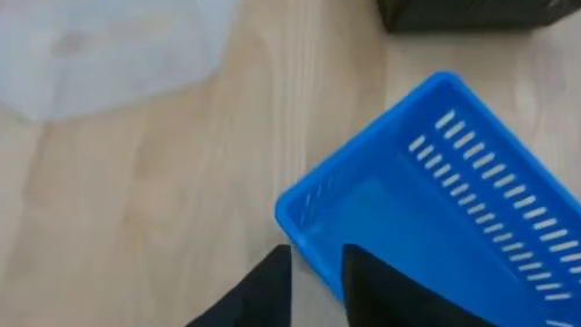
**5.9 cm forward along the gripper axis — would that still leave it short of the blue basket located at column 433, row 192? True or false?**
true

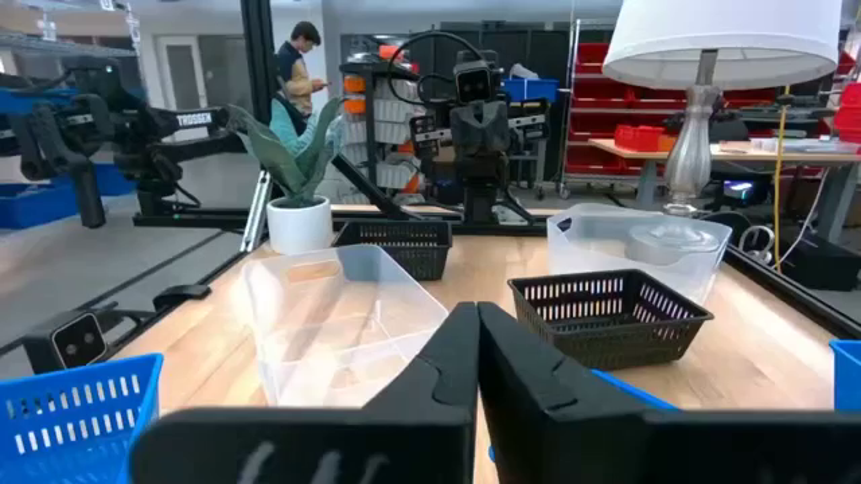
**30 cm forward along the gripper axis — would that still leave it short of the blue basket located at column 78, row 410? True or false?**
false

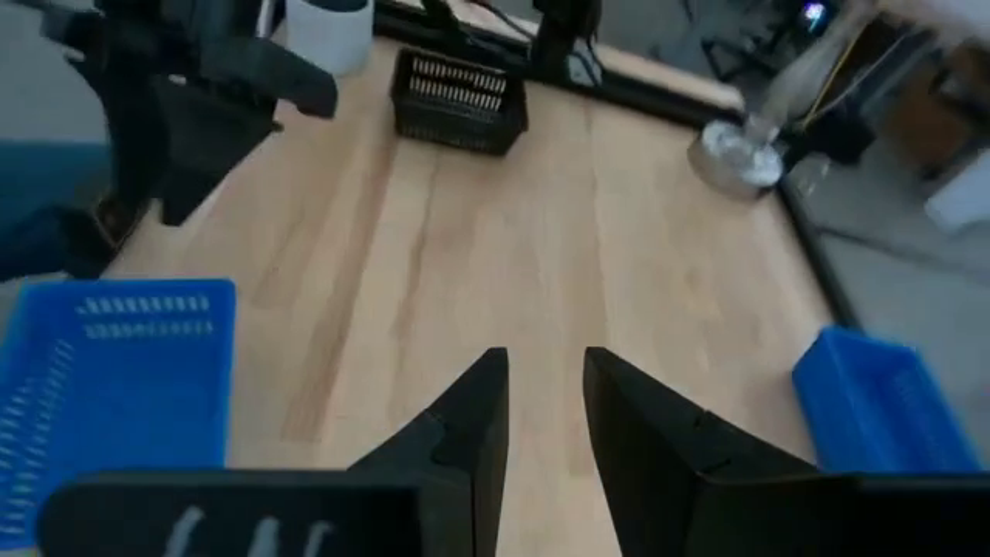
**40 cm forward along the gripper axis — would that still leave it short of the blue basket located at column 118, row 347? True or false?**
false

